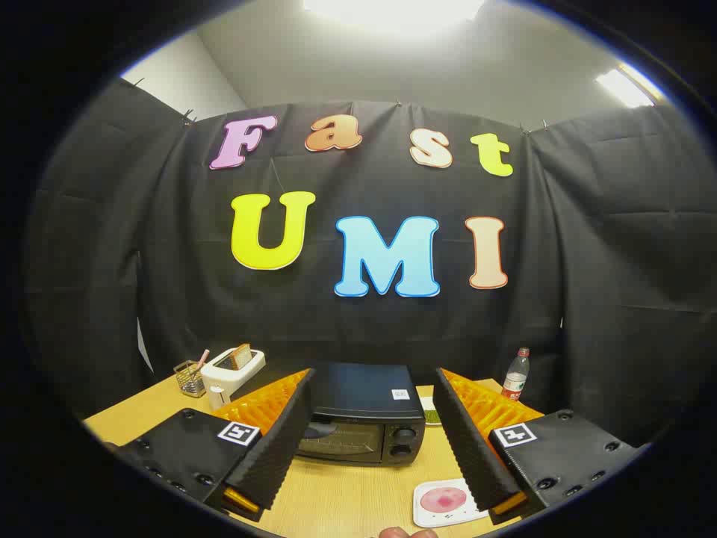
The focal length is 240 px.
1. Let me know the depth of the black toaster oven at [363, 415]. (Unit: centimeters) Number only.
30.2
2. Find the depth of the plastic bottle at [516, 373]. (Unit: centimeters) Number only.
46.1
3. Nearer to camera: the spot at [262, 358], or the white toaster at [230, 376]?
white toaster at [230, 376]
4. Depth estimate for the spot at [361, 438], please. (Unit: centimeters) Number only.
29.3
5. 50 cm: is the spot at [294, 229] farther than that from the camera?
Yep
